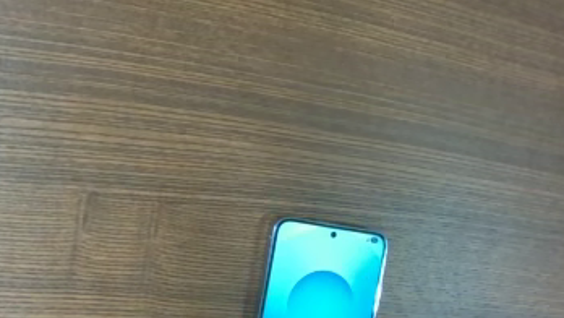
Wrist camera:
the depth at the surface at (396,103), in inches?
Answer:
12.7
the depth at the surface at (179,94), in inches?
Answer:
10.8
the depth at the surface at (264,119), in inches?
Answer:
11.5
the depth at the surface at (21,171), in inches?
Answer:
9.7
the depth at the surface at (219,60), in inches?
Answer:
11.2
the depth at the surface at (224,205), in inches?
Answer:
11.2
